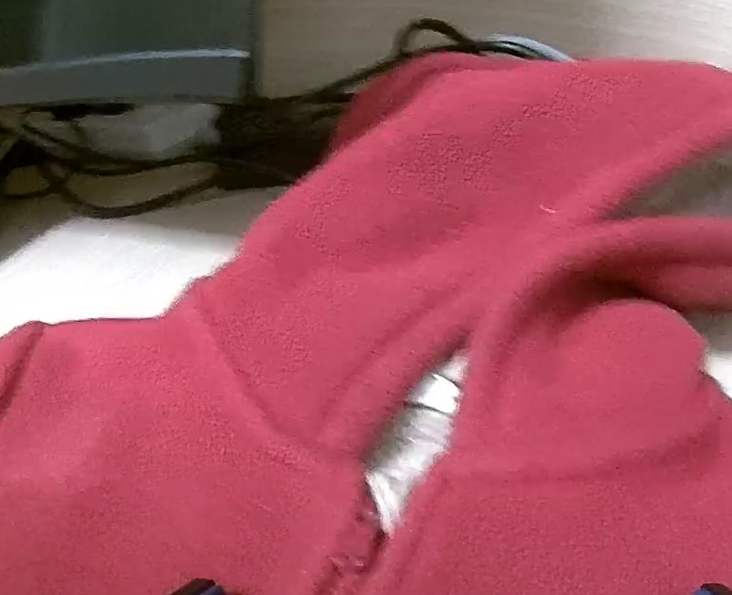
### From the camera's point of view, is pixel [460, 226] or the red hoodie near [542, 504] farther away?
Pixel [460, 226].

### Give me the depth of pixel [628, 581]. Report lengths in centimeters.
12.9 cm.

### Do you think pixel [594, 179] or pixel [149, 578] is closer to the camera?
Pixel [149, 578].

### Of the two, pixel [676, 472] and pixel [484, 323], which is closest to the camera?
Pixel [676, 472].

